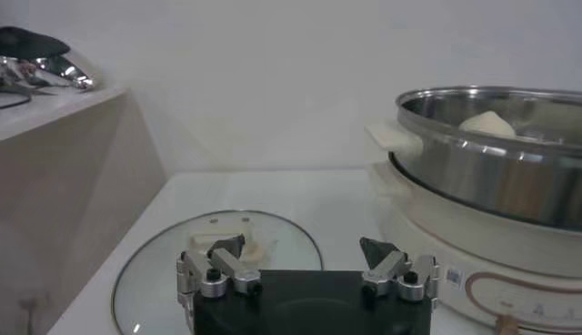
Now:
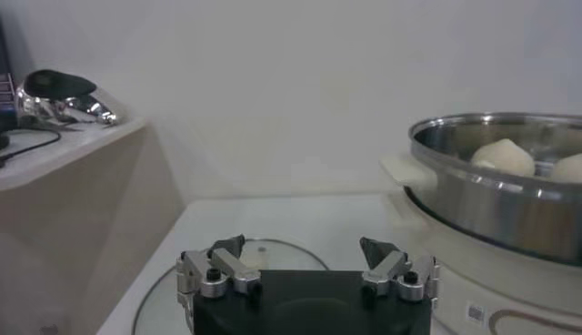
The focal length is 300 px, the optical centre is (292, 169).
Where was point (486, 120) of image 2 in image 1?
[471, 93]
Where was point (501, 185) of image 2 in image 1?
[485, 149]
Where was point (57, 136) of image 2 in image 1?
[28, 98]
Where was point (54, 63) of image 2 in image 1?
[20, 20]
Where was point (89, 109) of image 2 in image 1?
[63, 73]
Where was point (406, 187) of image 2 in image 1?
[390, 153]
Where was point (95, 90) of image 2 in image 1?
[68, 52]
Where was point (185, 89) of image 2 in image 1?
[167, 55]
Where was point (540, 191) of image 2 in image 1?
[523, 154]
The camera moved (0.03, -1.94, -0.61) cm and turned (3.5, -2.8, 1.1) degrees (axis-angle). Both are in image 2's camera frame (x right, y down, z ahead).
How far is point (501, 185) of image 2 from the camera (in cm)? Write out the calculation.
In image 1: (485, 149)
Lens distortion: small
With the camera's turn undone = (485, 149) rotated by (-3.5, 2.8, -1.1) degrees = (506, 163)
Shift in y = 163 − 185 = -22 px
Pixels from centre = 163 − 169 = -6 px
Depth = (focal length × move down − pixels from centre × move ahead) ÷ shift = (300 × (-1.94) − (-6) × (-0.61)) ÷ (-22) = (-582 − 3.66) ÷ (-22) = -585.66 ÷ (-22) = 26.6 cm
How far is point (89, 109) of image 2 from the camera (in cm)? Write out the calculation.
In image 1: (63, 73)
Lens distortion: small
With the camera's turn undone = (63, 73) rotated by (-3.5, 2.8, -1.1) degrees = (87, 100)
Shift in y = 100 − 109 = -9 px, too small to triangulate
Estimated depth ≈ 60.4 cm
